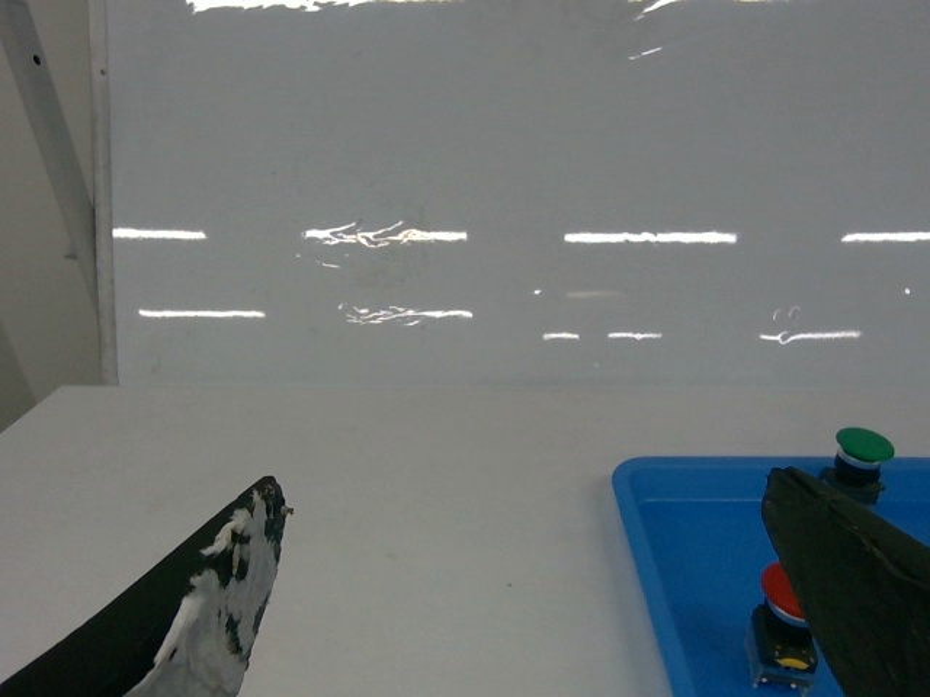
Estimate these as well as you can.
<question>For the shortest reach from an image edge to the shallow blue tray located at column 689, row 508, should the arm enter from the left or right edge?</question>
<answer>right</answer>
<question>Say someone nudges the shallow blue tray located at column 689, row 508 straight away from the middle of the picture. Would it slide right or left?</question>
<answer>right</answer>
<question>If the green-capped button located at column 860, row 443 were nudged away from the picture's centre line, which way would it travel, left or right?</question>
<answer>right</answer>
